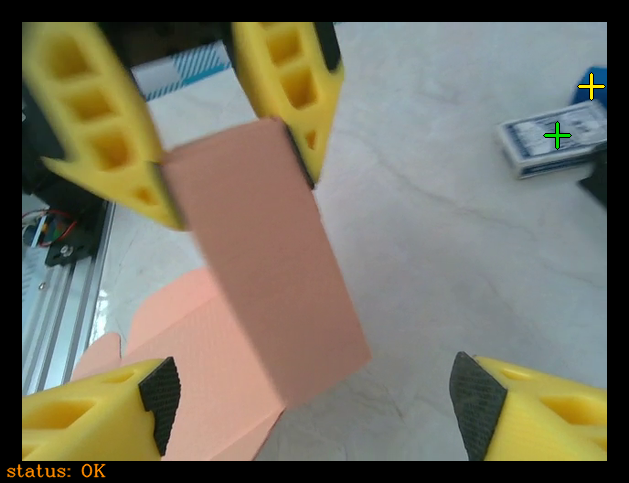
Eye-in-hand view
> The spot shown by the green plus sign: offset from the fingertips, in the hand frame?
It's 9.0 inches right, 0.6 inches up and 10.8 inches forward.
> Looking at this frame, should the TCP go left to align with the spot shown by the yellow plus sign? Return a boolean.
False
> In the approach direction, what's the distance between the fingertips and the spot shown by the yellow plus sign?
12.0 inches along the approach axis.
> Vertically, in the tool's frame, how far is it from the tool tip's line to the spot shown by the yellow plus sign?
I'd say 2.2 inches up.
